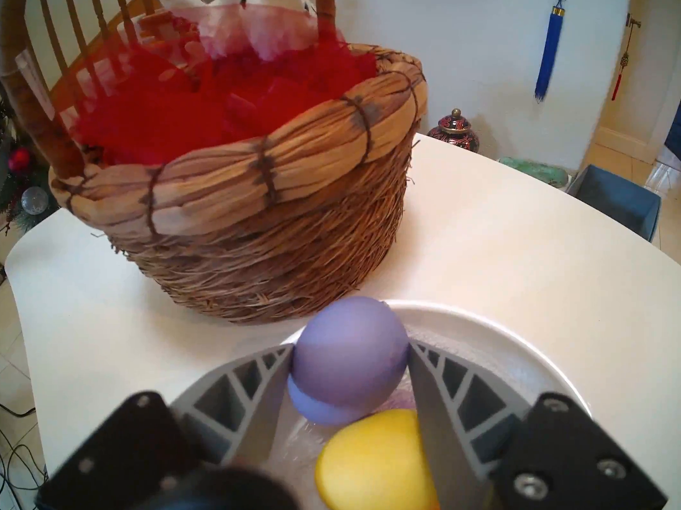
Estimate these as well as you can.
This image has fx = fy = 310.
Width-wise, the purple easter egg at (349, 358) comes in at 4.0 cm.
The distance from the camera to the purple easter egg at (349, 358) is 10.2 cm.
Relative to the camera, the blue box sits at a depth of 115.0 cm.
